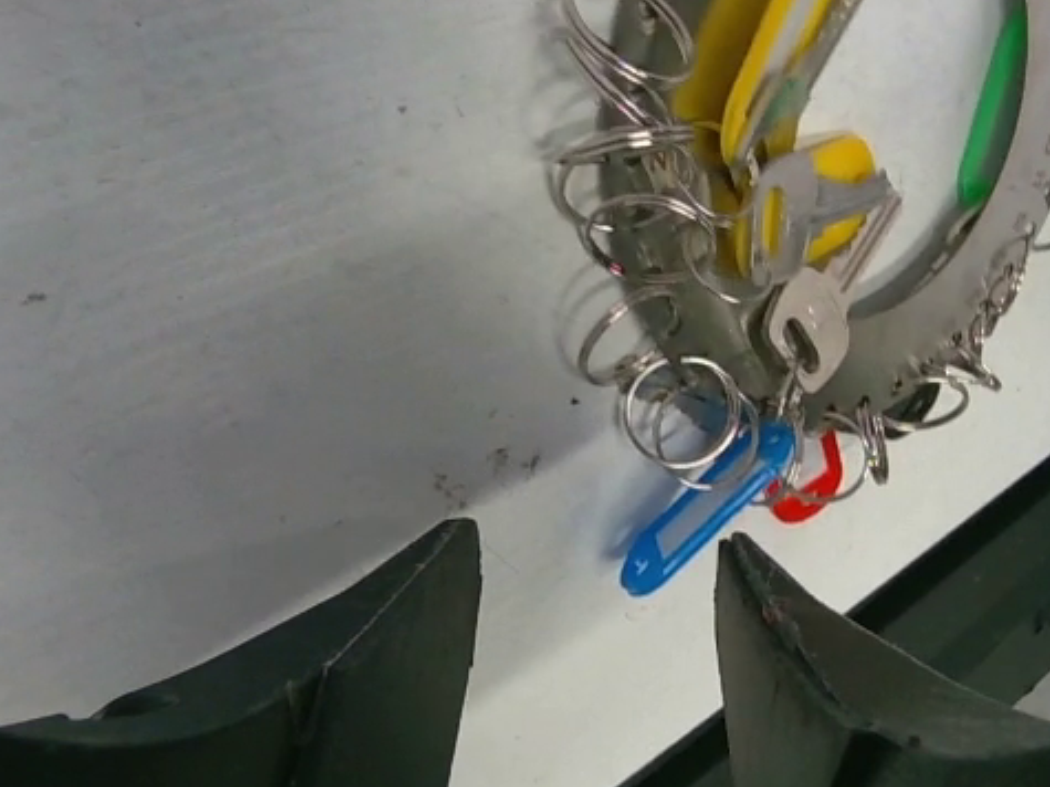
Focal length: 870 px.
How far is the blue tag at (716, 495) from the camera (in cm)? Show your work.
Physical size ≈ 5.0 cm
Opposite edges: (621, 583), (791, 428)
Apparent size = √((791 − 621)² + (583 − 428)²) = 230 px
Distance from the camera = focal length × physical size ÷ apparent size = 870 × 5.0 ÷ 230 = 18.9 cm
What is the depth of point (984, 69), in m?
0.20
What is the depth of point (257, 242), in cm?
11.9
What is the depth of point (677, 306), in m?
0.16
